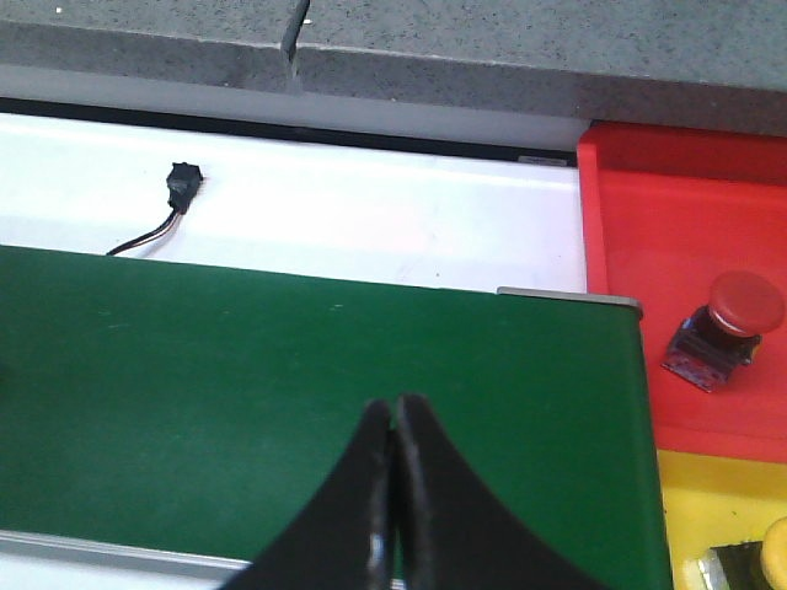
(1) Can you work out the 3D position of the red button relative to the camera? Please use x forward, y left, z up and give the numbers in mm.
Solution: (323, -189, -14)
